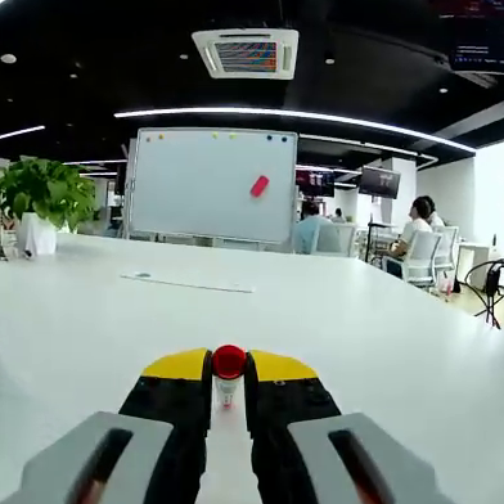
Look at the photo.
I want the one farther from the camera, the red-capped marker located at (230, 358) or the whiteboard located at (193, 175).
whiteboard
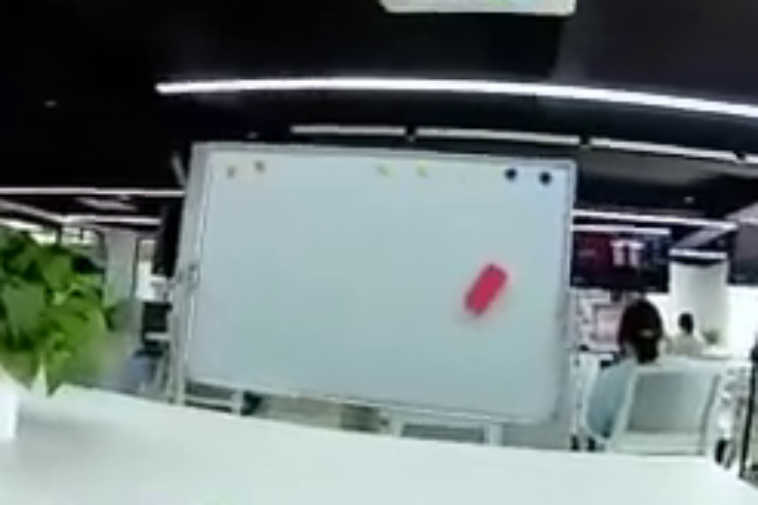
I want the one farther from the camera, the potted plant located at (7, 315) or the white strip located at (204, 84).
white strip
